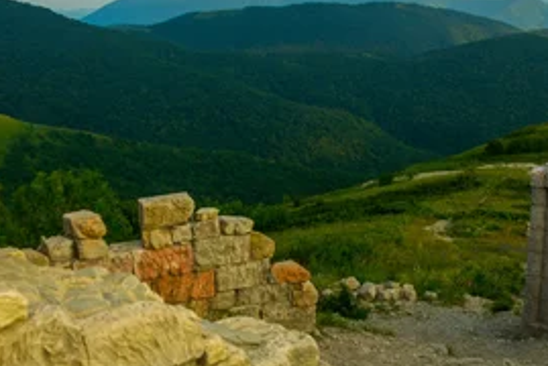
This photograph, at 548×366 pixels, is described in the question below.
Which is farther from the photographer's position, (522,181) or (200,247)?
(522,181)

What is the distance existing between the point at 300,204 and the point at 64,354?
37.6 metres

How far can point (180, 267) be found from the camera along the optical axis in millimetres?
12373

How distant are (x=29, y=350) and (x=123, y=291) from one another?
116 centimetres

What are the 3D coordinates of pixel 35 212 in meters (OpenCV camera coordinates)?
(-6.58, 0.83, 22.75)

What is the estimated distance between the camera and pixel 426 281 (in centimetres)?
1779

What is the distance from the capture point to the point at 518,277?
18.6 meters

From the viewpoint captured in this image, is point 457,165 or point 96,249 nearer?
point 96,249

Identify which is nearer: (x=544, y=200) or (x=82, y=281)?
(x=82, y=281)

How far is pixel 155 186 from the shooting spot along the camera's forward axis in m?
64.5

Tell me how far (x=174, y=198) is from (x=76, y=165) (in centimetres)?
5278

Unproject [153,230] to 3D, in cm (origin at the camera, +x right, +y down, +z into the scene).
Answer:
(-177, 71, 1211)

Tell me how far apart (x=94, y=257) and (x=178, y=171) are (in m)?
57.4

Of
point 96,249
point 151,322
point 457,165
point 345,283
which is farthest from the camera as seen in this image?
point 457,165

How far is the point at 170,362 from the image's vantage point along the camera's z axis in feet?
17.5

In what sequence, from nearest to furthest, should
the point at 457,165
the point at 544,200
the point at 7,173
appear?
the point at 544,200, the point at 457,165, the point at 7,173

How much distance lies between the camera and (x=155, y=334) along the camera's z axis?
17.3 feet

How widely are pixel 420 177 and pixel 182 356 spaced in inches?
1466

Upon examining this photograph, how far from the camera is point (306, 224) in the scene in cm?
3268

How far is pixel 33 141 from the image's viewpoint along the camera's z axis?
6669cm

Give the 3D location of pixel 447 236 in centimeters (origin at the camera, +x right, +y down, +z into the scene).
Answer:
(537, 169, 2580)

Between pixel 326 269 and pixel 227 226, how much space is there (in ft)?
28.2

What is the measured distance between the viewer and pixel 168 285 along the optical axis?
484 inches
